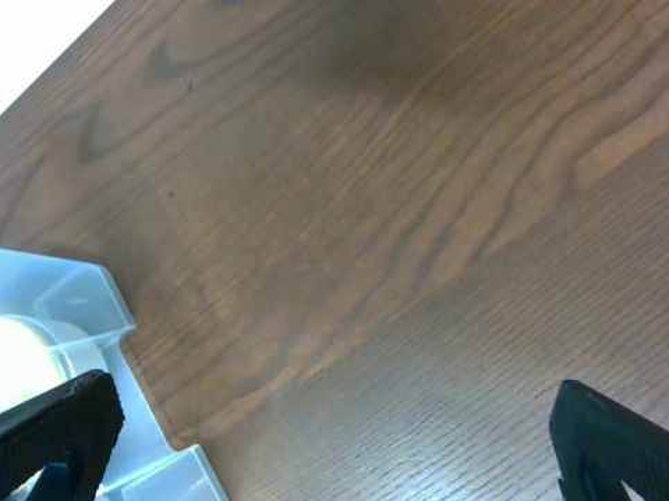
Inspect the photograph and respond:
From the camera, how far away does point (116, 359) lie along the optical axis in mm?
347

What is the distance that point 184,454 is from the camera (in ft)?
1.10

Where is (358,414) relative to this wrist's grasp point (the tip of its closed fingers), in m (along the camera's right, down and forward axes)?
(0.018, 0.077, 0.212)

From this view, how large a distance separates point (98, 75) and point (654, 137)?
1.352 feet

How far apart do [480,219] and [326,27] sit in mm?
176

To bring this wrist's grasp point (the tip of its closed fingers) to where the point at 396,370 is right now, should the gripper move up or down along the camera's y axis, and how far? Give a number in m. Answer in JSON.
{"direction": "down", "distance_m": 0.046}

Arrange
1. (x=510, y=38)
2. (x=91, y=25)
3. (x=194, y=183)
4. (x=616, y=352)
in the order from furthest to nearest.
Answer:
(x=91, y=25)
(x=194, y=183)
(x=510, y=38)
(x=616, y=352)

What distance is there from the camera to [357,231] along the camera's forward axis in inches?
12.30

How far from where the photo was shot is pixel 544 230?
28.2cm

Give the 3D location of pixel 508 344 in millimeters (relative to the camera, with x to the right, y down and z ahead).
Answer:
(109, 59, 284)

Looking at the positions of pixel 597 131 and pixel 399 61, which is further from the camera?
pixel 399 61

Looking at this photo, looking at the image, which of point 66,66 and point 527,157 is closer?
point 527,157

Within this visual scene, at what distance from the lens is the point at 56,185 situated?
382mm

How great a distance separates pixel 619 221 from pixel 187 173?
0.30 meters

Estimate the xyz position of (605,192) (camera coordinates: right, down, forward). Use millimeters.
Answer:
(164, -35, 273)

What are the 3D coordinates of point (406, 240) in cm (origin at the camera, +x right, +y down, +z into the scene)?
(4.8, -0.7, 30.3)

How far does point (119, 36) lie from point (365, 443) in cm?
37.5

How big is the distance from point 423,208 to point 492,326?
8.8cm

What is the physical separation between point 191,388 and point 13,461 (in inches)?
11.38

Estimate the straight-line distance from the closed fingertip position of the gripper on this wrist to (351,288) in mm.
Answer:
217

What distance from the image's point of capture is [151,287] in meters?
0.35

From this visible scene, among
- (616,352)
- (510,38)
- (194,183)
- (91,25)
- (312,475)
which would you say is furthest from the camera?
(91,25)

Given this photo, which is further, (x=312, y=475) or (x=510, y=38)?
(x=312, y=475)

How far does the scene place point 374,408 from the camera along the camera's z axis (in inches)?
11.98

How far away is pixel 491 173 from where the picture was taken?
11.46 inches

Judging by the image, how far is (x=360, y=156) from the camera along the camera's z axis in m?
0.31

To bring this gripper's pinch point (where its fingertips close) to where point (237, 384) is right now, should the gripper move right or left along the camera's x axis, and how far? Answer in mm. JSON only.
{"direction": "left", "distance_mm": 70}
